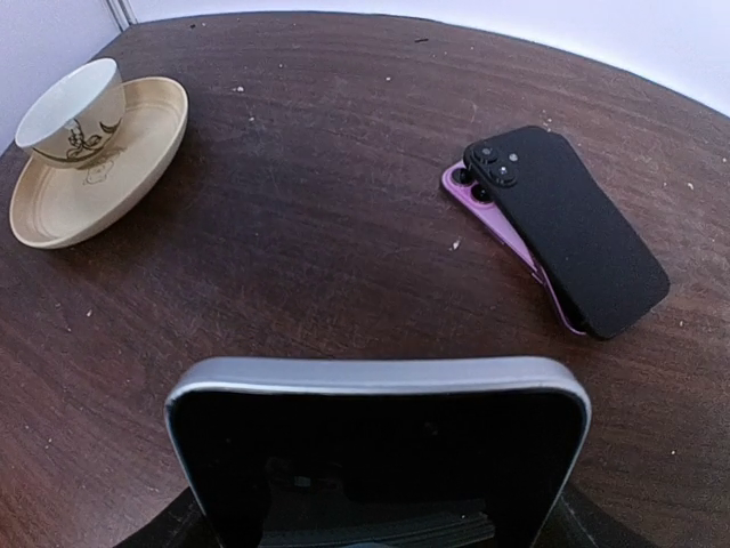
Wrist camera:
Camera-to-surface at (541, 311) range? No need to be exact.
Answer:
20 centimeters
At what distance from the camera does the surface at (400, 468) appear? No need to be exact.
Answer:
6 centimeters
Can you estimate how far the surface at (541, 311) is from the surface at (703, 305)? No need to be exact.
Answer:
13 centimeters
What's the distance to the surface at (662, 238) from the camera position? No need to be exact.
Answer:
22 centimeters
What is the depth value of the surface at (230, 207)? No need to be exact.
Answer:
25 centimeters
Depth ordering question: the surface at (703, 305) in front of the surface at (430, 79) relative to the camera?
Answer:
yes
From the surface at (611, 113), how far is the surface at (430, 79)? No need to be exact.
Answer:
17 centimeters
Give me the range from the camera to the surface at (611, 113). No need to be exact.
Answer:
28 centimeters
